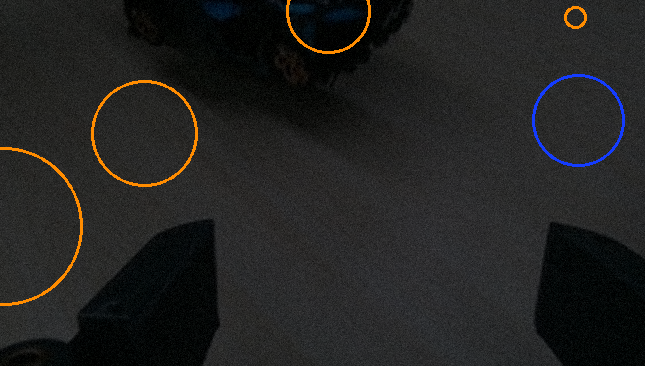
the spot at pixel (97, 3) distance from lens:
346 mm
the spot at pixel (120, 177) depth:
219 mm
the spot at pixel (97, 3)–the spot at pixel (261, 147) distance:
203 mm
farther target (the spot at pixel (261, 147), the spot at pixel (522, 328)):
the spot at pixel (261, 147)
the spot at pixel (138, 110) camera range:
253 mm
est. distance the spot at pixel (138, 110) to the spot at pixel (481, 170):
168 mm
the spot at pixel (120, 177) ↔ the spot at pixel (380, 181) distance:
114 mm
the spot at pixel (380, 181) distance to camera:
205 mm
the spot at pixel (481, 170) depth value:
206 mm
